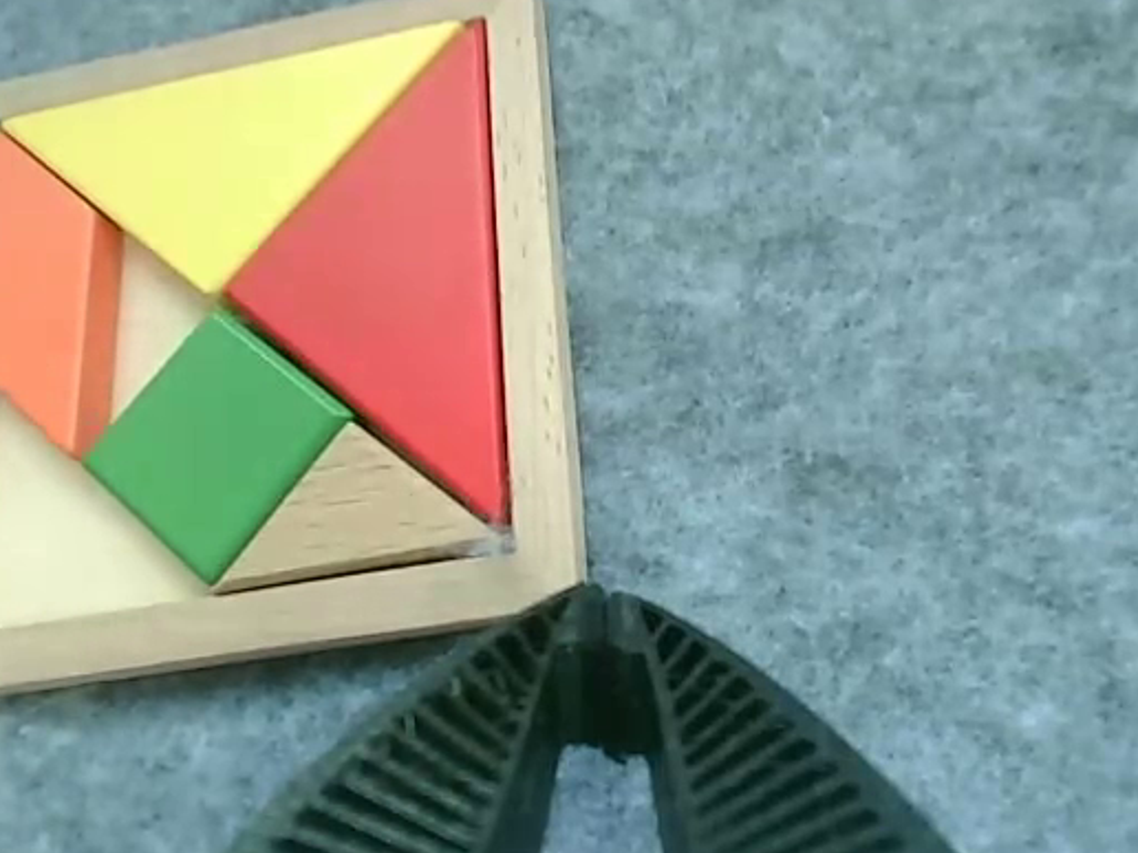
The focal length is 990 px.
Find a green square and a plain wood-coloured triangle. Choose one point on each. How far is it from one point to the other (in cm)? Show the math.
Green square: at (217, 437), depth: about 16.0 cm
Plain wood-coloured triangle: at (349, 516), depth: about 15.2 cm
Gap in the image plane: about 2.7 cm
Depth gap = 16.0 - 15.2 = 0.8 cm
Distance = sqrt(gap in the image plane^2 + depth gap^2) = sqrt(2.7^2 + 0.8^2) = 2.8 cm
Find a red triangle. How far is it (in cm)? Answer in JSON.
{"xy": [393, 294], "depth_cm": 16.3}
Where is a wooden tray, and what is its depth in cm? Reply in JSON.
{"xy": [532, 294], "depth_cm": 15.9}
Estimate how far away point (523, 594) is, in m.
0.145
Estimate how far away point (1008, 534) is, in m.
0.142
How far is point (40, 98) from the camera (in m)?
0.191
